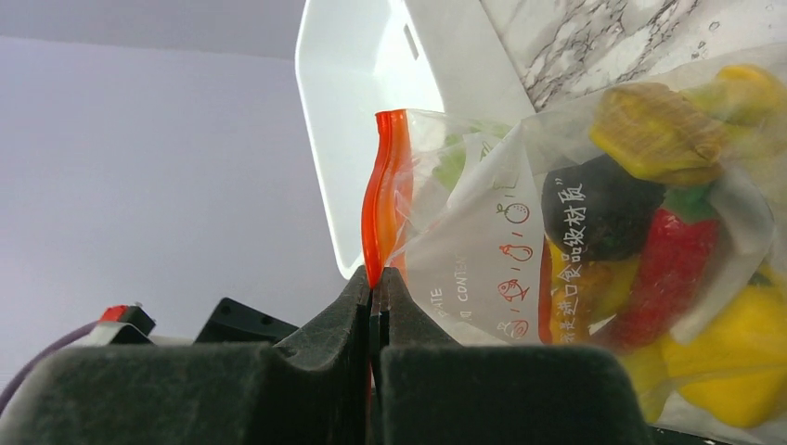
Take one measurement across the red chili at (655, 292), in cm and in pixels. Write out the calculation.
Physical span ≈ 7.5 cm
Edge pixels: (627, 350), (690, 224)
Span in the image = √((690 − 627)² + (350 − 224)²) = 141 px
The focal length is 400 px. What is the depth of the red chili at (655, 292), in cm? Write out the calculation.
Depth = focal length × physical span / span in the image = 400 × 7.5 / 141 = 21.3 cm
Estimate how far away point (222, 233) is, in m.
0.830
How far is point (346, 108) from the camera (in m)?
0.668
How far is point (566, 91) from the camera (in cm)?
37.0
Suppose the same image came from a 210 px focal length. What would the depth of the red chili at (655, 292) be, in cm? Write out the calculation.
Depth = focal length × physical span / span in the image = 210 × 7.5 / 141 = 11.2 cm
